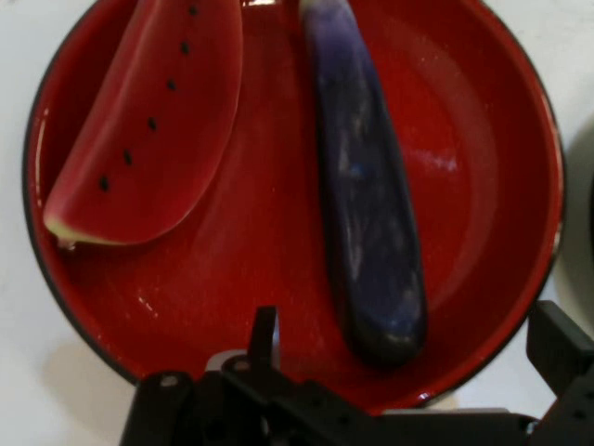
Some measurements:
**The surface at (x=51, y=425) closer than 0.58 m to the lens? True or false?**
true

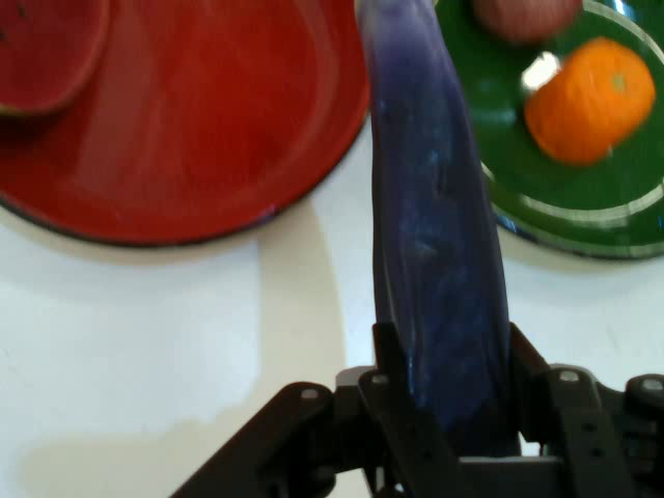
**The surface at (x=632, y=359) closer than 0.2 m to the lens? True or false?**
false

